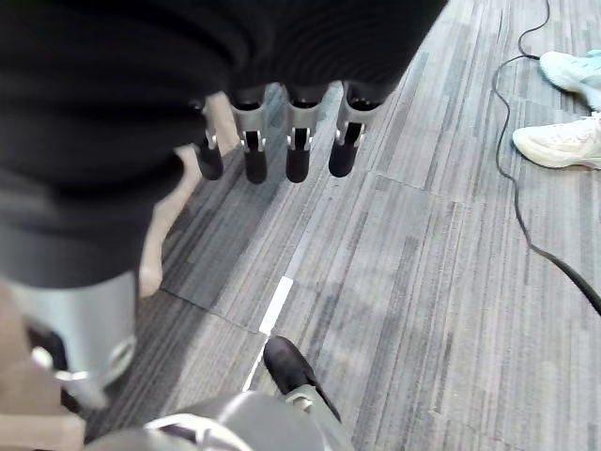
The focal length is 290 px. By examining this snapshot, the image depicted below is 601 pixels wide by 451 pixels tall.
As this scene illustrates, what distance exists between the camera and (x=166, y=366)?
0.554m

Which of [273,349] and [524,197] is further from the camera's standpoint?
[524,197]

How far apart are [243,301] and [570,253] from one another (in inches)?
29.43

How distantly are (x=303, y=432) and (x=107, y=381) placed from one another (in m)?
0.171

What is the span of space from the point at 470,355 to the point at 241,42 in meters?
0.684

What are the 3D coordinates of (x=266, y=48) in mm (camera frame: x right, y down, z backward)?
(-6, -41, -63)

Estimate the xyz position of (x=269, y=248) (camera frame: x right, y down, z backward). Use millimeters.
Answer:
(-54, 13, -663)

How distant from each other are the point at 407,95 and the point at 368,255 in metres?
0.534

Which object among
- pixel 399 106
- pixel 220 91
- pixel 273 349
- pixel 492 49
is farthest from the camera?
pixel 492 49

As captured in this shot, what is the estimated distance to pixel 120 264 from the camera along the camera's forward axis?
0.069 metres

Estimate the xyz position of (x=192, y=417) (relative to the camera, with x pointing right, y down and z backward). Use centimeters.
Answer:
(-6.3, 10.9, -18.4)

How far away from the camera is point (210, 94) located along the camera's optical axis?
66mm

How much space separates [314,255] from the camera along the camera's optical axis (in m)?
0.662

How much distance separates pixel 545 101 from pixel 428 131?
1.306 ft

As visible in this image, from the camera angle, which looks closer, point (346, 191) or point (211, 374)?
point (211, 374)

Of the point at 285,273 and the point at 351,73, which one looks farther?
the point at 285,273

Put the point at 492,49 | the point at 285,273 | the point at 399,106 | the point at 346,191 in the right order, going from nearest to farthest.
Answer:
the point at 285,273
the point at 346,191
the point at 399,106
the point at 492,49

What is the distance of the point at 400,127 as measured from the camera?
82.2 centimetres

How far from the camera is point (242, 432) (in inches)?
6.92

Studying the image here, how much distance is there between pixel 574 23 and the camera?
1.050 m

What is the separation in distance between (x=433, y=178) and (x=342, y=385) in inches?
21.47

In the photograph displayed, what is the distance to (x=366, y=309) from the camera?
2.017 ft

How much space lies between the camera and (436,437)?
0.525 meters
